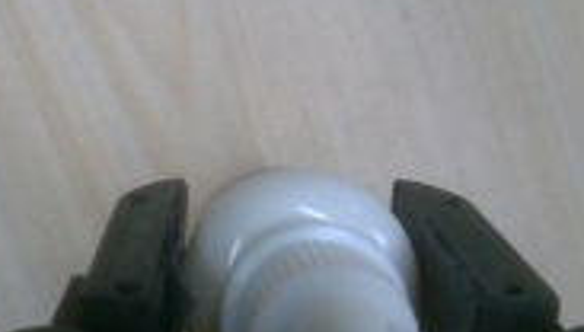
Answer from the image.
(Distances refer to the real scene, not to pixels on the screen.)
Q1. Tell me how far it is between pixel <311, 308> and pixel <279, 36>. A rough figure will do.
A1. about 86 mm

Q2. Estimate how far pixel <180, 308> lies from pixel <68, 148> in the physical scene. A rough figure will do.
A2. about 65 mm

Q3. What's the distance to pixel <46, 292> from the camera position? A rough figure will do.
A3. about 139 mm

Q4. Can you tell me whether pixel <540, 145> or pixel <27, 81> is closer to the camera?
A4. pixel <27, 81>

